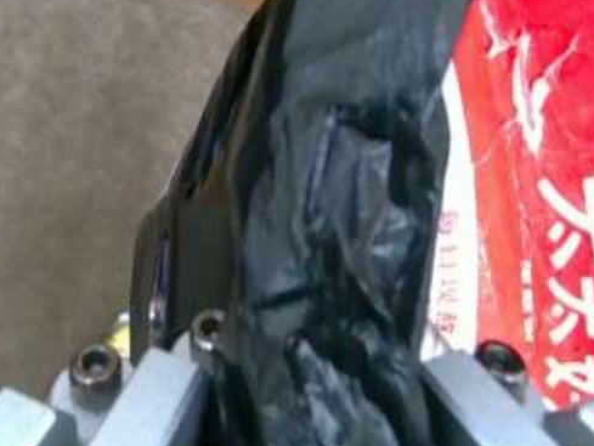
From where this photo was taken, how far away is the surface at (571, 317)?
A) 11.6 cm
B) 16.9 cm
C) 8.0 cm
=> B
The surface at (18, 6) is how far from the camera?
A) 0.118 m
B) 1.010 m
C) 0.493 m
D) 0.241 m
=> C
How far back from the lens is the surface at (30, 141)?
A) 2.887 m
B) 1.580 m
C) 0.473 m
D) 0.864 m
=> C
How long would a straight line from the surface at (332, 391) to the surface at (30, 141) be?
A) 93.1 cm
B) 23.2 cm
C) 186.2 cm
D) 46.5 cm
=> D
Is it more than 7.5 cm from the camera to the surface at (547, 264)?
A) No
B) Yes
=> B
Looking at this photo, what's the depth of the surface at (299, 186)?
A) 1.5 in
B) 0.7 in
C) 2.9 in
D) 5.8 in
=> C
